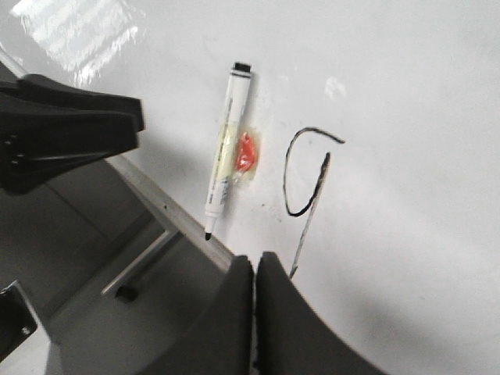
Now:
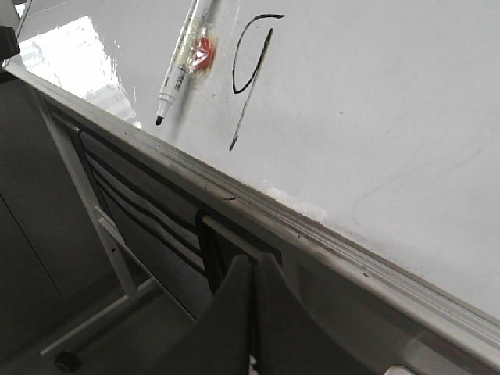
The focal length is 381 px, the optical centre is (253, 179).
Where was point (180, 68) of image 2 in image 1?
[224, 182]
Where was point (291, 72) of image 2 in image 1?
[355, 214]
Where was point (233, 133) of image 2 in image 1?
[292, 261]
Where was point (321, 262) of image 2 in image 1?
out of view
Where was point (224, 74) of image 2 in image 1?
[273, 185]
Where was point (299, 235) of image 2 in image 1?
out of view
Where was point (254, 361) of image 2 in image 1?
on the gripper
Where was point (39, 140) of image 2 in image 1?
hidden
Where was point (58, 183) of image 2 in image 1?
hidden
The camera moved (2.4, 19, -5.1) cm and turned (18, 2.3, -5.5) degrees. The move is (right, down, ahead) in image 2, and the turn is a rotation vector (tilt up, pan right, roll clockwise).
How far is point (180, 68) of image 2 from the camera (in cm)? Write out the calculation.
Same point in image 1: (224, 182)
Lens distortion: small
Without the rotation = (224, 182) rotated by (-18, -2.3, 5.5) degrees = (200, 302)
Shift in y = 302 - 68 = 234 px
Pixels from centre = 302 - 179 = 123 px
Depth = (focal length * move down - pixels from centre * move ahead) / shift = (381 * 19 - 123 * (-5.1)) / 234 = (7239 - (-627.3)) / 234 = 7866.3 / 234 = 33.6 cm
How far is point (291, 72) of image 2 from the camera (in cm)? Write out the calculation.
Same point in image 1: (355, 214)
Lens distortion: small
Without the rotation = (355, 214) rotated by (-18, -2.3, 5.5) degrees = (337, 352)
Shift in y = 352 - 72 = 280 px
Pixels from centre = 352 - 179 = 173 px
Depth = (focal length * move down - pixels from centre * move ahead) / shift = (381 * 19 - 173 * (-5.1)) / 280 = (7239 - (-882.3)) / 280 = 8121.3 / 280 = 29.0 cm
